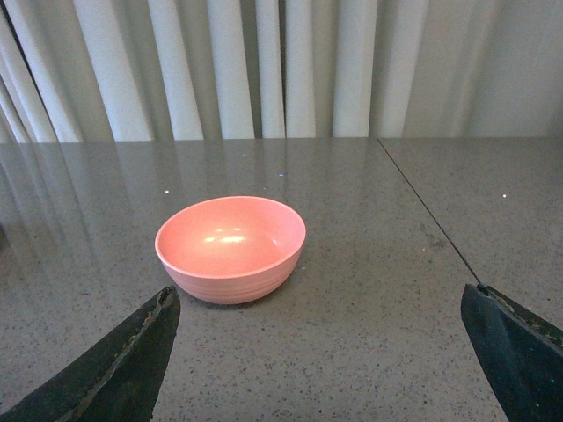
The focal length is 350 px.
depth at the bowl @ (230, 247): 15.3 inches.
closer one (the spot at pixel (215, 170), the spot at pixel (330, 217)): The spot at pixel (330, 217).
more remote of the spot at pixel (223, 17) and the spot at pixel (335, 360): The spot at pixel (223, 17).
camera depth of the spot at pixel (55, 386): 2.5 inches.
camera range to the spot at pixel (452, 330): 11.4 inches.
